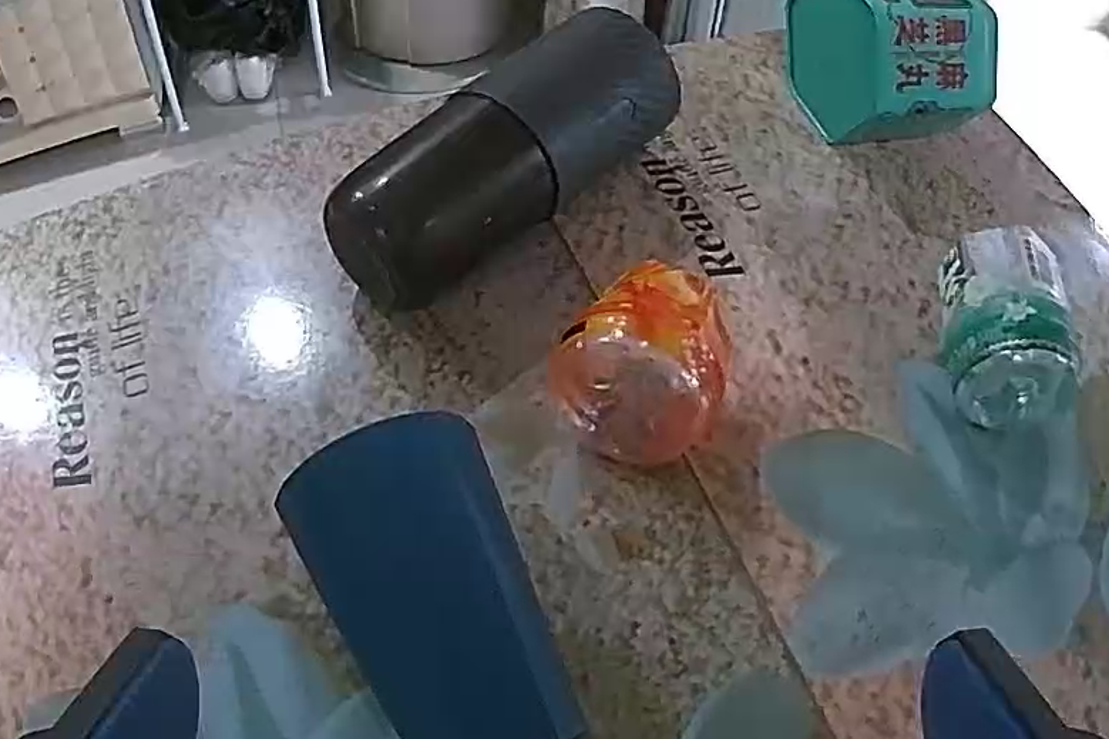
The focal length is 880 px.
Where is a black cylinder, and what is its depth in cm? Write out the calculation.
Location: (565, 107)
Opposite edges: (455, 93), (549, 219)
Span in the image = √((549 - 455)² + (219 - 93)²) = 157 px
Real span ≈ 7.2 cm
Depth = focal length × real span / span in the image = 880 × 7.2 / 157 = 40.4 cm
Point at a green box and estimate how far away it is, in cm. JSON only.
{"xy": [890, 49], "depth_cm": 41.4}
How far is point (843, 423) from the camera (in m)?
0.380
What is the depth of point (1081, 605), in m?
0.333
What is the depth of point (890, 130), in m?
0.465
